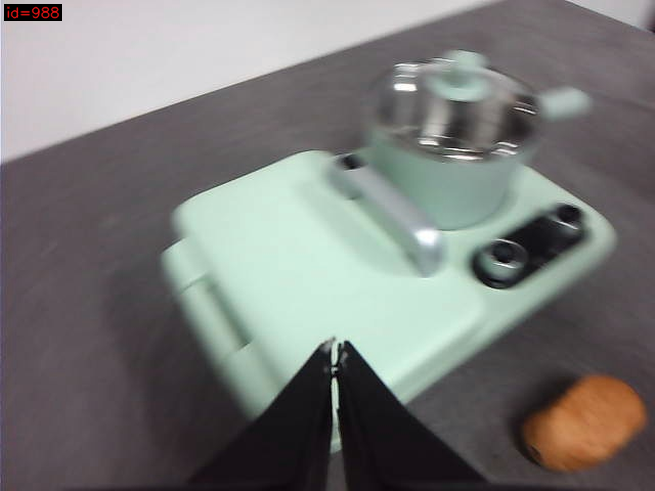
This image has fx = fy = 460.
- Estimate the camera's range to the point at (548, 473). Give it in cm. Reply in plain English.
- It's roughly 35.1 cm from the lens.
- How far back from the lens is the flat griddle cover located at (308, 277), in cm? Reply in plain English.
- Estimated at 37.1 cm.
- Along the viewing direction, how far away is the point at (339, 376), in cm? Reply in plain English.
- It's 10.4 cm away.
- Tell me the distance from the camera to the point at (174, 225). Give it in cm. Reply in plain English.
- Close to 53.9 cm.
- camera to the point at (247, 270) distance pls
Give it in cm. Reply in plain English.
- It's roughly 37.7 cm from the lens.
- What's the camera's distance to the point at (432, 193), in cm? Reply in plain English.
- It's about 41.4 cm away.
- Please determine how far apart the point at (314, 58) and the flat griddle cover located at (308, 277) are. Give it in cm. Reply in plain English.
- About 55.9 cm apart.
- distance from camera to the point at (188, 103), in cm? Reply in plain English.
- The point at (188, 103) sits about 71.8 cm away.
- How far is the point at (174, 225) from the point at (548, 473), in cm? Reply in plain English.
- My estimate is 43.9 cm.
